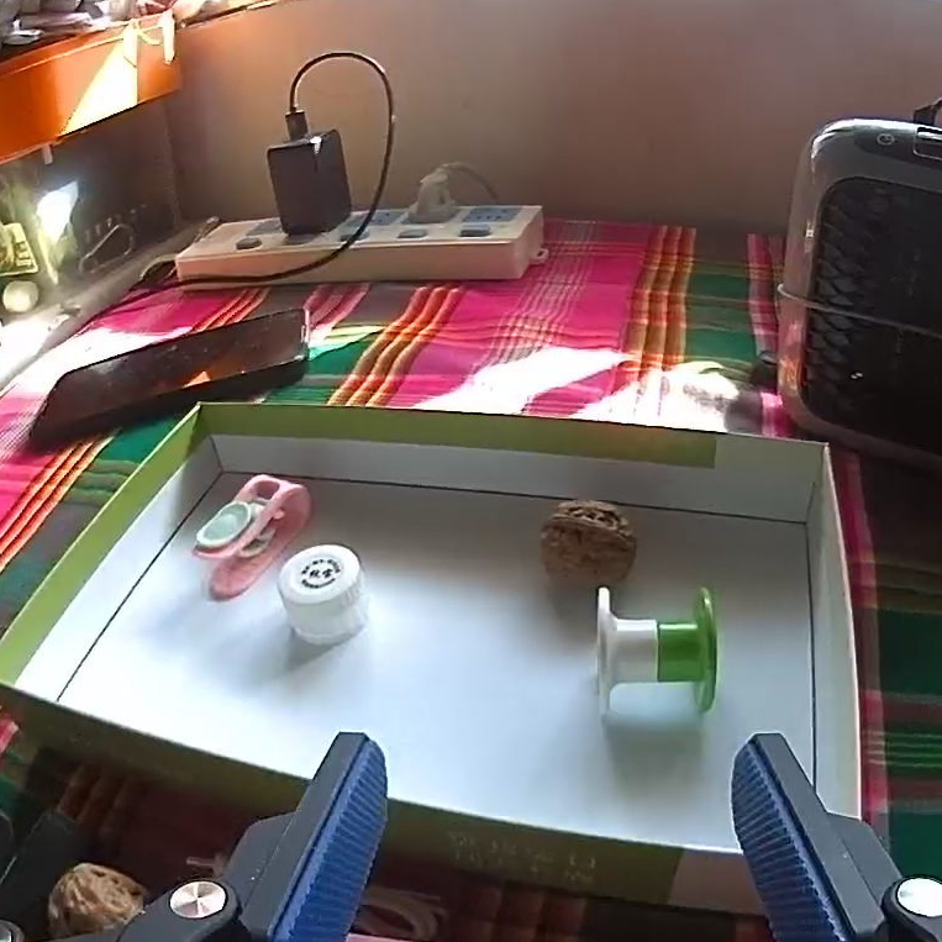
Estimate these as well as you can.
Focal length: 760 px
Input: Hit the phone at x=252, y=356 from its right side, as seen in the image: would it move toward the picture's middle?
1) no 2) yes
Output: 1)
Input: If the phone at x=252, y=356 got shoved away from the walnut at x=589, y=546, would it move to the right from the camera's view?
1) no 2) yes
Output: 1)
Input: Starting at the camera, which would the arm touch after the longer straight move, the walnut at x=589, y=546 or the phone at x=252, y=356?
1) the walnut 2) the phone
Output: 2)
